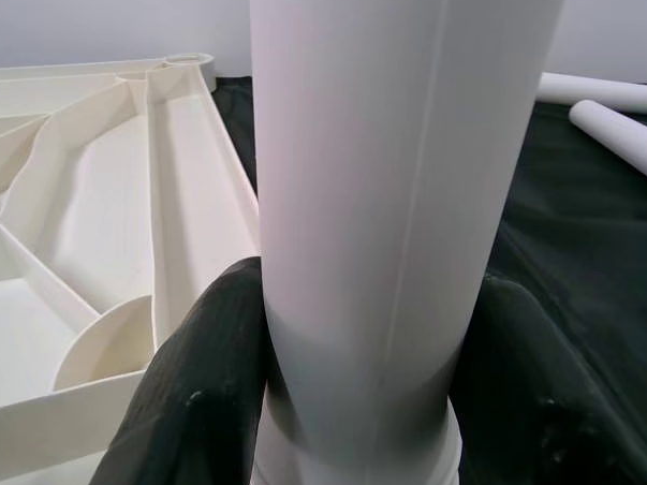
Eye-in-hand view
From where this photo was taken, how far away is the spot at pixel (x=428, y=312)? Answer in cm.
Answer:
Somewhere near 5.9cm.
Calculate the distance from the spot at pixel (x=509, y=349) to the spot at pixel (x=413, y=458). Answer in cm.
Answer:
~2.6cm
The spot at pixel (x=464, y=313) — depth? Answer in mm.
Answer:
Around 63mm.
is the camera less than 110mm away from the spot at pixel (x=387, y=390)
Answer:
Yep
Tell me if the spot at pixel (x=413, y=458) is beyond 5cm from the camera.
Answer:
Yep
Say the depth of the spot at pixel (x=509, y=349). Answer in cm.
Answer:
Approximately 6.3cm.
